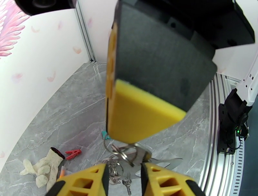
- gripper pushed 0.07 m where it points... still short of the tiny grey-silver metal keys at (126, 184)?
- Yes
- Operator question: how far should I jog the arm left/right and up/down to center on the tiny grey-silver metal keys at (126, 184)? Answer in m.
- Along its own axes, the gripper should go toward the tiny grey-silver metal keys at (126, 184) by 0.000 m left and 0.248 m down.
